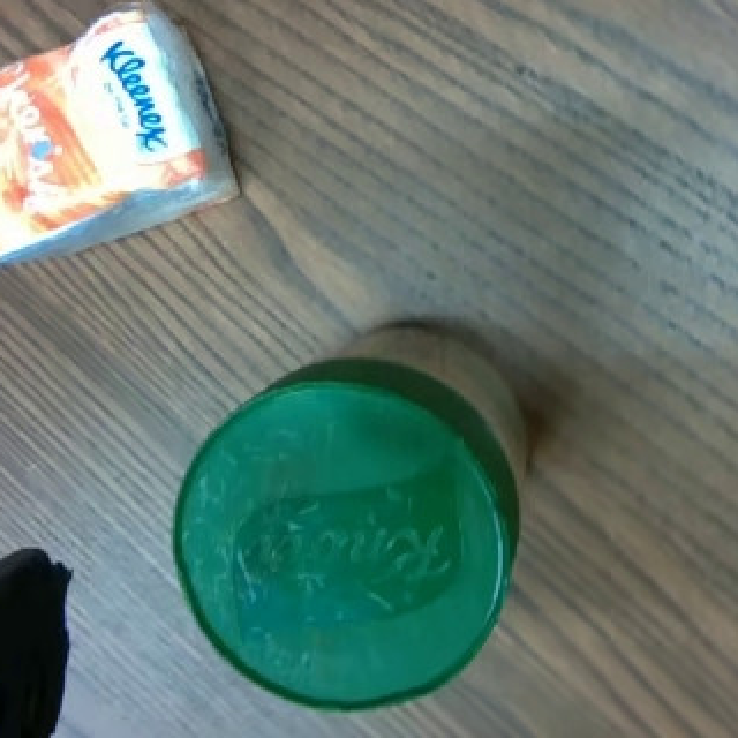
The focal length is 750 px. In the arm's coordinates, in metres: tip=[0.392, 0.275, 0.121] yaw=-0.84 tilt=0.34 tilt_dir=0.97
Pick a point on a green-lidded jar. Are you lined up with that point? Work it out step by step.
Green-lidded jar: at (349, 503)
Spot straight below the gripper: (475, 495)
Offset right in the image ≈ -0.022 m
Offset up in the image ≈ -0.002 m
Image right, in the arm's axes = (cos(yaw), sin(yaw)) = (cos(-0.84), sin(-0.84)) = (0.667, -0.745)
Image up, in the arm's axes = (-sin(yaw), cos(yaw)) = (0.745, 0.667)
Move = offset right · image right + offset up · image up = -0.022 · (0.667, -0.745) + (-0.002) · (0.745, 0.667) = (-0.016, 0.015) m
New position = tip + move = (0.392, 0.275) + (-0.016, 0.015) = (0.376, 0.290) m
Distance to move = √((-0.016)² + 0.015²) = 0.022 m
Lined up (within 0.02 m)? 0.022 ≥ 0.02, so no
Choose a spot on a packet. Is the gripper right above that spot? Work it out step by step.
Packet: at (77, 137)
Spot straight below the gripper: (475, 495)
Offset right in the image ≈ -0.107 m
Offset up in the image ≈ 0.072 m
Image right, in the arm's axes = (cos(yaw), sin(yaw)) = (cos(-0.84), sin(-0.84)) = (0.667, -0.745)
Image up, in the arm's axes = (-sin(yaw), cos(yaw)) = (0.745, 0.667)
Move = offset right · image right + offset up · image up = -0.107 · (0.667, -0.745) + 0.072 · (0.745, 0.667) = (-0.018, 0.128) m
New position = tip + move = (0.392, 0.275) + (-0.018, 0.128) = (0.374, 0.403) m
Distance to move = √((-0.018)² + 0.128²) = 0.129 m
Lined up (within 0.02 m)? 0.129 ≥ 0.02, so no
